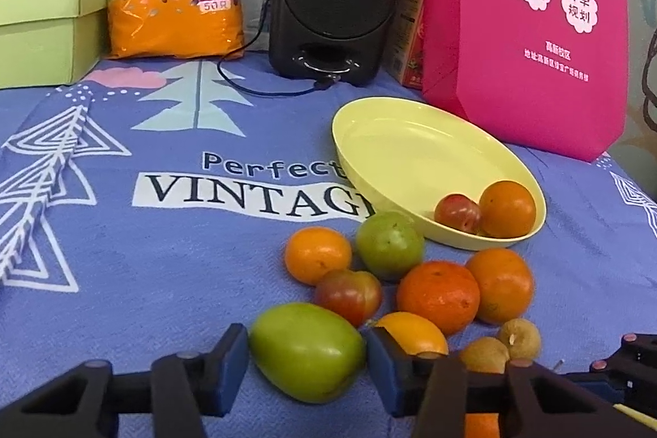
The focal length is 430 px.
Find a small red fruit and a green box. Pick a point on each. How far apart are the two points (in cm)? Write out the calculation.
Small red fruit: pixel (353, 296), depth ≈ 19.1 cm
Green box: pixel (42, 35), depth ≈ 29.4 cm
Offset across the image ≈ 32.9 cm
Depth offset = 29.4 − 19.1 = 10.3 cm
Distance = √(offset across the image² + depth offset²) = √(32.9² + 10.3²) = 34.5 cm
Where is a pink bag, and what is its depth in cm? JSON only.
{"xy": [525, 10], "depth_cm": 35.9}
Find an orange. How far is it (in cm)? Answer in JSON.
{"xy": [441, 293], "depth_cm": 18.9}
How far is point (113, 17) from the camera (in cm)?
36.1
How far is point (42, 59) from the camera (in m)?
0.307
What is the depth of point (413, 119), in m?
0.384
